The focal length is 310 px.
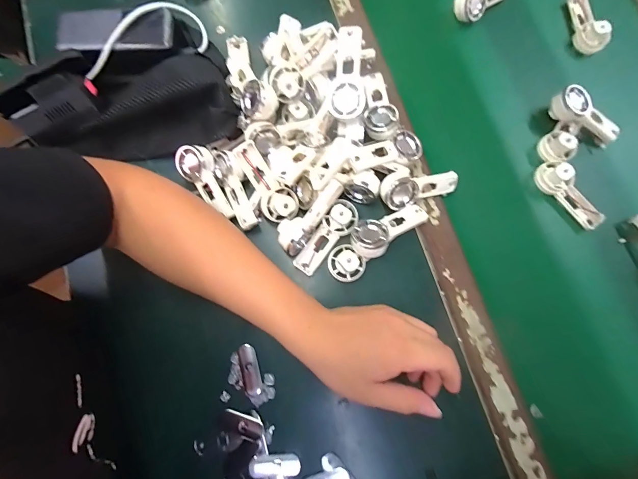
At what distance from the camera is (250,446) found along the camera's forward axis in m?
0.317

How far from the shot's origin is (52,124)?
324mm

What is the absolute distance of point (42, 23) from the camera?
1.350ft

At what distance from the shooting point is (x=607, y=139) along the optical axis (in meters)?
0.393

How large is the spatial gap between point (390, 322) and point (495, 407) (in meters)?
0.162

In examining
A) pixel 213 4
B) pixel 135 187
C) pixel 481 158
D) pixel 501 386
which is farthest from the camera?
pixel 481 158

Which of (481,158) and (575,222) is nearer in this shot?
(575,222)

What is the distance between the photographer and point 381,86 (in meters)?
0.390

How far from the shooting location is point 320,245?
0.361 m

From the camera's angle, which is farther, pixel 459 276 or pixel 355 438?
pixel 459 276

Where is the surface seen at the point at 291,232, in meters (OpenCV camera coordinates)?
(-0.029, -0.007, 0.331)

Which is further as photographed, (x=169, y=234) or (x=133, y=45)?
(x=133, y=45)

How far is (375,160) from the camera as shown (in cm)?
34.4

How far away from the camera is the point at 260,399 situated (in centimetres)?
32.7

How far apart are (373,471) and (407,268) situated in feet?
0.710

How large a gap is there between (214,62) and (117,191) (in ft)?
0.688

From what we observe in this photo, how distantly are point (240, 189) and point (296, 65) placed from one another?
15.4cm

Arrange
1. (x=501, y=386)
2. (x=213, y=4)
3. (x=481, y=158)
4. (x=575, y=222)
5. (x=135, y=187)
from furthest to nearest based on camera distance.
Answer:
(x=481, y=158) → (x=213, y=4) → (x=575, y=222) → (x=501, y=386) → (x=135, y=187)

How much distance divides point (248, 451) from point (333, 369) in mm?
135

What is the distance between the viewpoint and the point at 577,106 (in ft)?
1.252

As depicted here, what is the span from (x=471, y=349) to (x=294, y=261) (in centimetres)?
21.8

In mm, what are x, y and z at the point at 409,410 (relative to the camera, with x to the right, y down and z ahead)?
(82, 155, 282)

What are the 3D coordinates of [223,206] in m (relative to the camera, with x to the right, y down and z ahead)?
(-0.109, -0.038, 0.355)
